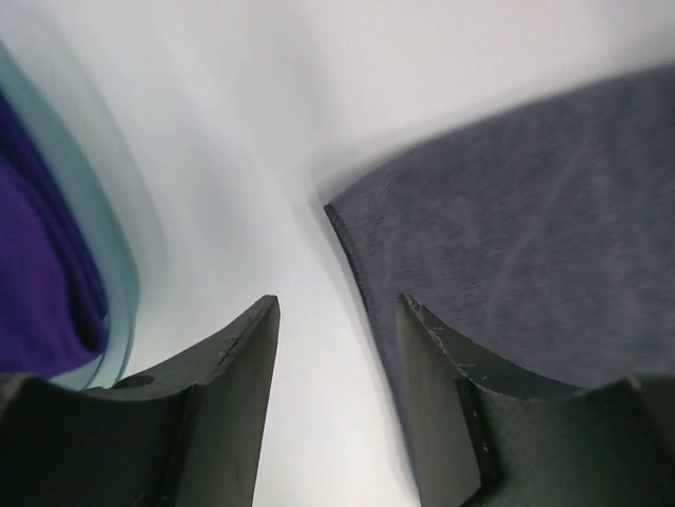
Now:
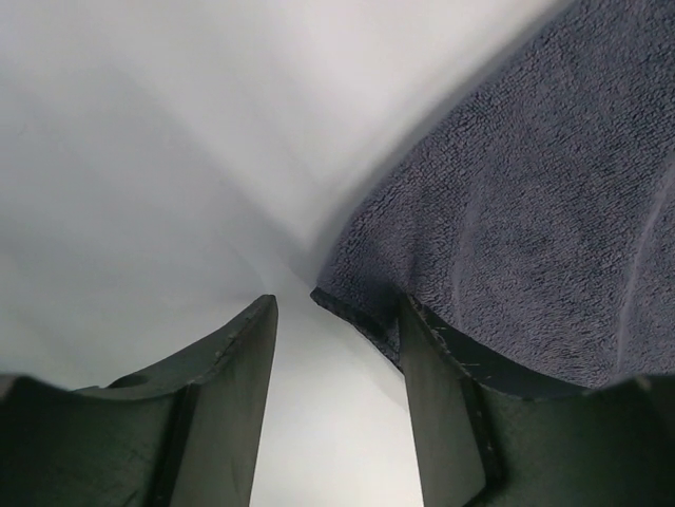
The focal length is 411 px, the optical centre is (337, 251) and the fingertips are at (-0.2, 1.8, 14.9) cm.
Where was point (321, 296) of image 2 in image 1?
[330, 209]
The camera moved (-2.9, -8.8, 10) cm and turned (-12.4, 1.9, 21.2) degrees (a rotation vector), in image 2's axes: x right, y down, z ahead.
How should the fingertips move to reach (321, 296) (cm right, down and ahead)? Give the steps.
In image 1: (330, 209)
Lens distortion: small
Without the rotation = (330, 209) rotated by (12.4, -1.9, -21.2) degrees = (284, 126)
Shift in y = 126 - 296 = -170 px
Pixels from centre = 126 - 251 = -125 px
Depth = (focal length × move down - pixels from centre × move ahead) / shift = (411 × (-8.8) - (-125) × 10) / (-170) = (-3616.8 - (-1250)) / (-170) = -2366.8 / (-170) = 13.9 cm
Right of the camera = (x - centre x) × depth / focal length = (321 - 337) × 13.9 / 411 = -0.5 cm
Down from the camera = (y - centre y) × depth / focal length = (296 - 251) × 13.9 / 411 = 1.5 cm
Offset = (right, down, depth) - fingertips = (-0.5, 1.5, 13.9) - (-0.2, 1.8, 14.9) = (-0.3, -0.3, -1.0) cm
Between the fingers? yes
